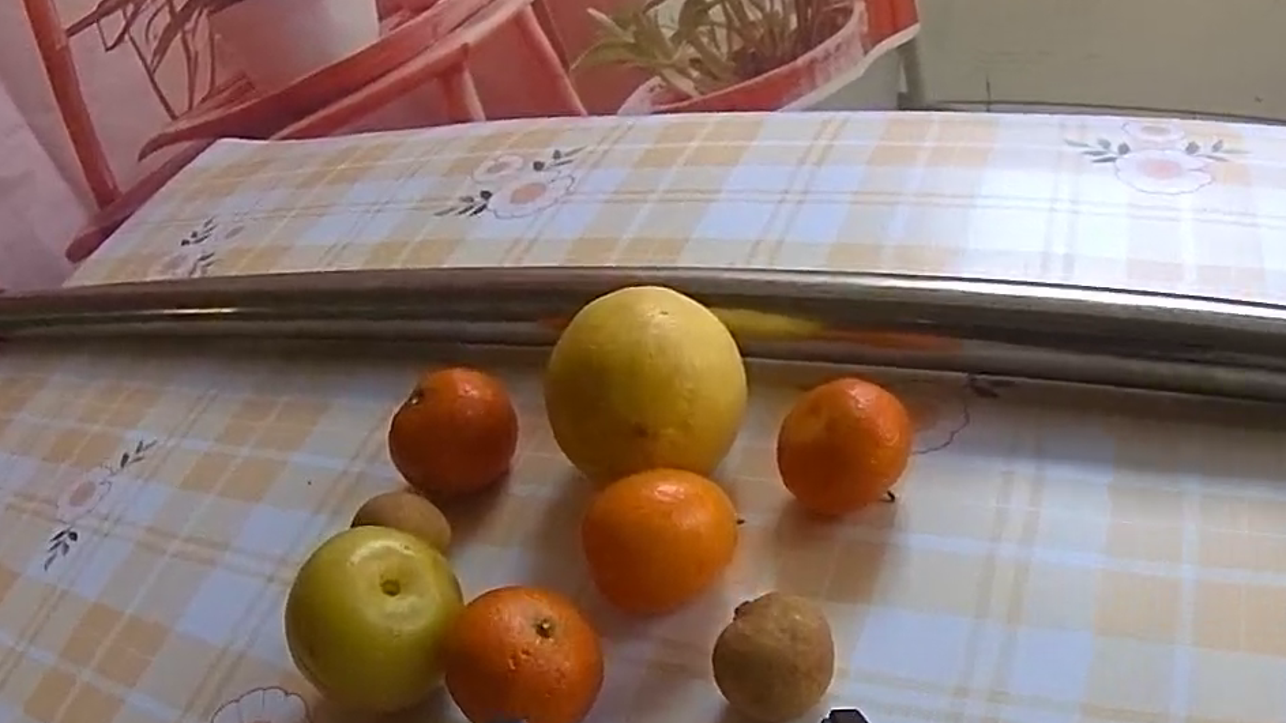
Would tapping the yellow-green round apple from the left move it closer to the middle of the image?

yes

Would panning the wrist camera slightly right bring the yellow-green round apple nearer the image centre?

no

